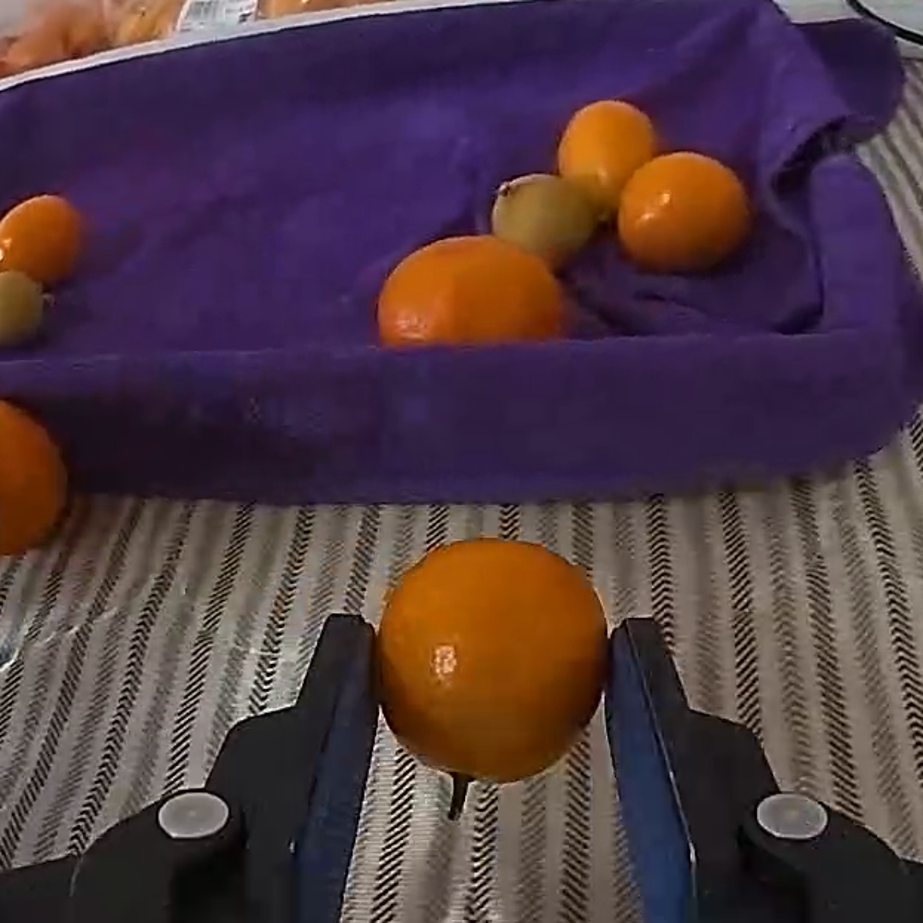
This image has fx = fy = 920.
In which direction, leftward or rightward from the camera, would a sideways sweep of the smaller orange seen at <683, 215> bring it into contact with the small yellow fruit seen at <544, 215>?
leftward
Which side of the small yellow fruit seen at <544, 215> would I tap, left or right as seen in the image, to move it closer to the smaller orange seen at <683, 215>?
left
